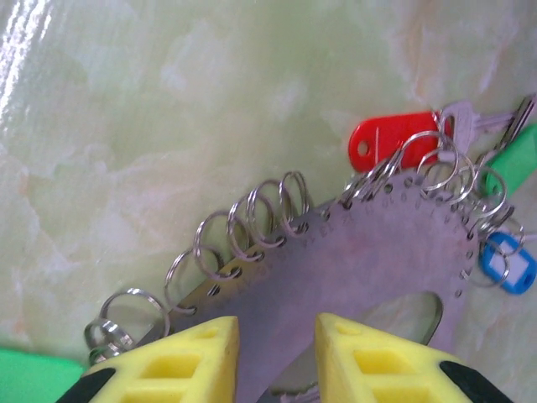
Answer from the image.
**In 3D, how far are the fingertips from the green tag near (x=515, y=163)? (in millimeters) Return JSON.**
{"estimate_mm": 140}

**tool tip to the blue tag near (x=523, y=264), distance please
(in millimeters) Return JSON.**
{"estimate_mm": 150}

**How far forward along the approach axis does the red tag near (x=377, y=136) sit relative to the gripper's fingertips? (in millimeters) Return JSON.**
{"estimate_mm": 57}

